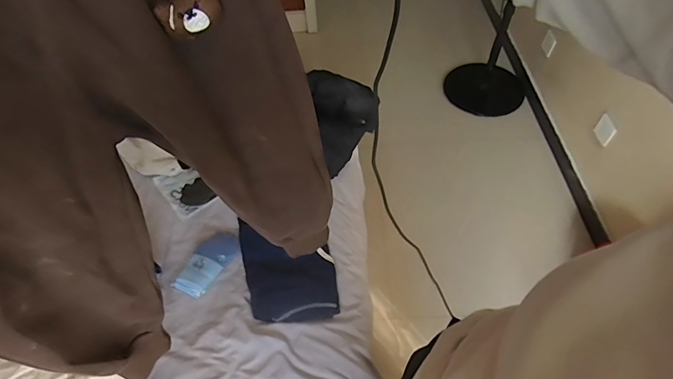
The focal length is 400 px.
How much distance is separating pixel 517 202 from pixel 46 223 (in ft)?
6.239

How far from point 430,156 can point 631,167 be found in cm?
89.7

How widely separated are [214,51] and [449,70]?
223.5 centimetres

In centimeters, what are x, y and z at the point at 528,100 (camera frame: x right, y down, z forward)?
(97.2, -45.3, 205.5)

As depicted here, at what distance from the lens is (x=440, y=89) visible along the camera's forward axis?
209.8cm

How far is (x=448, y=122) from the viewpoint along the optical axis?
80.89 inches

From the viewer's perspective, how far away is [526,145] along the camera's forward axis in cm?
188.5

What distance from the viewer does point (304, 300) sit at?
87.6 cm

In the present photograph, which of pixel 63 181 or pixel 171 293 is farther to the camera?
pixel 171 293

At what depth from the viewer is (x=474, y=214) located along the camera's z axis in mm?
1961

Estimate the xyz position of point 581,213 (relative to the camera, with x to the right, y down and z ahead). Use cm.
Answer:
(104.4, 10.3, 172.6)

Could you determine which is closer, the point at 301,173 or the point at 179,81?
the point at 179,81

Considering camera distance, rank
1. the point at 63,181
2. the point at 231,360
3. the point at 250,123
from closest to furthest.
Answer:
the point at 63,181 < the point at 250,123 < the point at 231,360

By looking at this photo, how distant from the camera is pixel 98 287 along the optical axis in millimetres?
385

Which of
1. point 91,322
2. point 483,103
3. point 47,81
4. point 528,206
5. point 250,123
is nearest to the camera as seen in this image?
point 47,81

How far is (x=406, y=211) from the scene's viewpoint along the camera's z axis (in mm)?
2033

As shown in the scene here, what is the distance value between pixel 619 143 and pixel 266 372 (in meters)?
1.273

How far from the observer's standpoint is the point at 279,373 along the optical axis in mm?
795

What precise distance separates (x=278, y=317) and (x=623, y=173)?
46.38 inches

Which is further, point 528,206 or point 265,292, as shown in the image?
point 528,206

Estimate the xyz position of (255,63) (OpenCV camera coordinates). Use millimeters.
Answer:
(-65, -102, 328)

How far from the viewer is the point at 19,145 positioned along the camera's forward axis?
27.1 centimetres

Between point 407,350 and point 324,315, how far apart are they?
2.192ft
